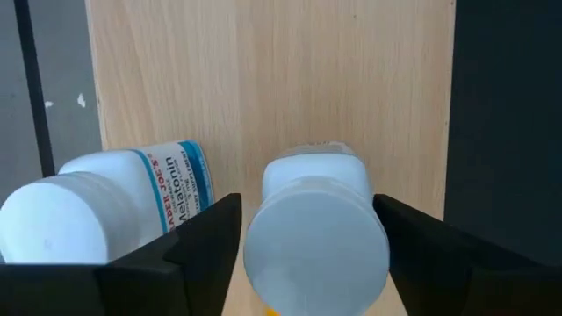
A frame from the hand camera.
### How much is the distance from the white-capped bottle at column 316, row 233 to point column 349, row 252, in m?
~0.01 m

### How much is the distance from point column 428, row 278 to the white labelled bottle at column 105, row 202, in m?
~0.10 m

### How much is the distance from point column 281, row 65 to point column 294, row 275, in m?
~0.11 m

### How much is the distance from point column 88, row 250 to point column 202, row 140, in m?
~0.08 m

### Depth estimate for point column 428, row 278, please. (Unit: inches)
~3 in

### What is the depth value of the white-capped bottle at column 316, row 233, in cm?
~7 cm

